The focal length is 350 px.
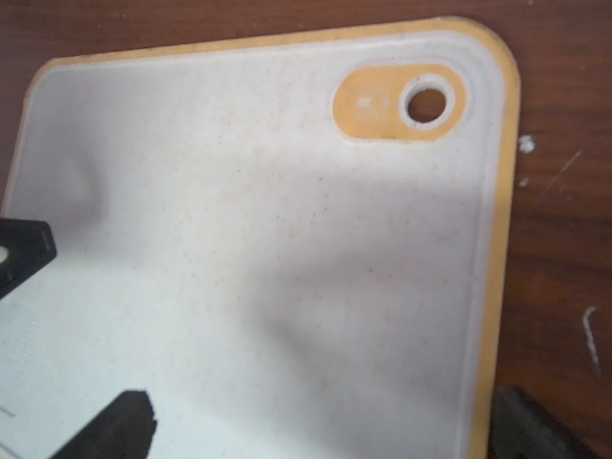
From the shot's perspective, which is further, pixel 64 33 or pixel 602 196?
pixel 64 33

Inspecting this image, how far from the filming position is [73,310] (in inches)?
6.79

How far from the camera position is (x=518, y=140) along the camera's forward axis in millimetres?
102

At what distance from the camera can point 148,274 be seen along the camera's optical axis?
15.4cm

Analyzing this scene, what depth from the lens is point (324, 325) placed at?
4.70 inches

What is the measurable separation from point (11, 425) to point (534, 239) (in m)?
0.249

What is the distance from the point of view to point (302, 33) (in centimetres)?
13.2

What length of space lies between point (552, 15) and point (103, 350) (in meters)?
0.209

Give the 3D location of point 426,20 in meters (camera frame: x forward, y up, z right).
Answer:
(0.113, 0.066, 0.041)

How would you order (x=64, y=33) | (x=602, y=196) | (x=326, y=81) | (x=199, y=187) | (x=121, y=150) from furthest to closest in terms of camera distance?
1. (x=64, y=33)
2. (x=121, y=150)
3. (x=199, y=187)
4. (x=326, y=81)
5. (x=602, y=196)

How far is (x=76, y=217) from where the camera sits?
0.178 metres

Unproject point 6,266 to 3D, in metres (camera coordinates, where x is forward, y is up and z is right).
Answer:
(0.143, -0.014, -0.123)

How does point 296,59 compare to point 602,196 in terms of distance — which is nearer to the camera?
point 602,196

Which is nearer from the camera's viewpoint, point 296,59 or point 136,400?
point 136,400

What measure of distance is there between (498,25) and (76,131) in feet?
0.667

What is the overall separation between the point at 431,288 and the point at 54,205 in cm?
19.4

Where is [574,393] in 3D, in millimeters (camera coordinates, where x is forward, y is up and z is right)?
(93, -39, 69)

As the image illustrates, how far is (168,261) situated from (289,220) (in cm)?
5.9

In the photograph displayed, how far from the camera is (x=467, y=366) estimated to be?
0.101 metres

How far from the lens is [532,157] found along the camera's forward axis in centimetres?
10.1

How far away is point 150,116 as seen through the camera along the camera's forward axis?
0.533ft

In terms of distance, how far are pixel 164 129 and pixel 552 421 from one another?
164 millimetres

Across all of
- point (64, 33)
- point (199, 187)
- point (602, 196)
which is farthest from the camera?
point (64, 33)
